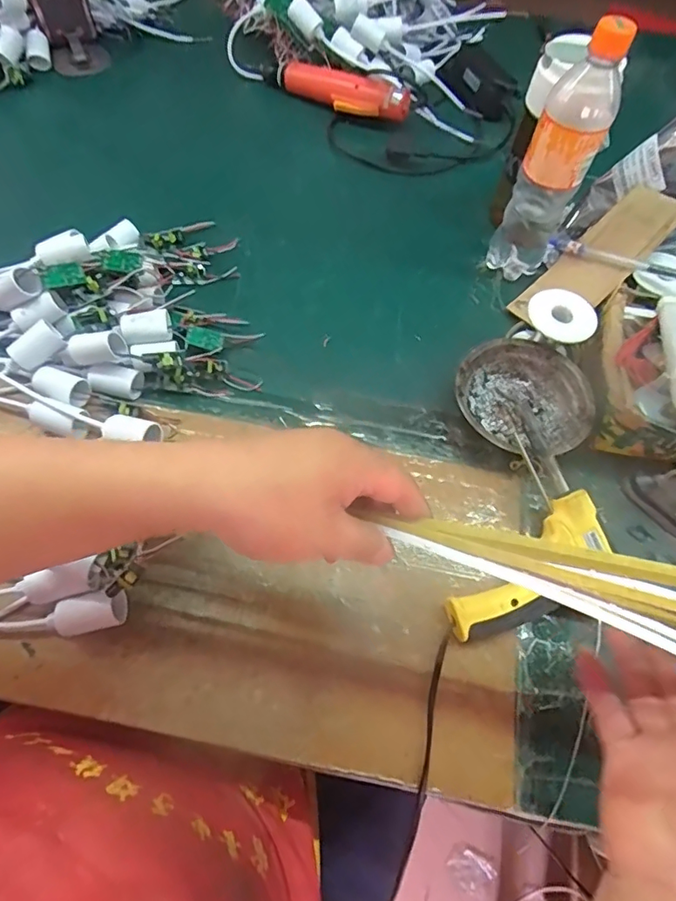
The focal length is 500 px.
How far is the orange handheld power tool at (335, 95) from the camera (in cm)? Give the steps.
Edge pixels: (277, 78), (410, 106)
True size parallel to the image plane ≈ 19.5 cm
Size in pixels = √((410 - 277)² + (106 - 78)²) = 136 px
Depth = focal length · true size / size in pixels = 500 · 19.5 / 136 = 71.7 cm
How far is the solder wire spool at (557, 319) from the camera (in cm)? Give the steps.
Edge pixels: (527, 316), (597, 317)
True size parallel to the image plane ≈ 7.1 cm
Size in pixels = √((597 - 527)² + (317 - 316)²) = 70 px
Depth = focal length · true size / size in pixels = 500 · 7.1 / 70 = 50.7 cm
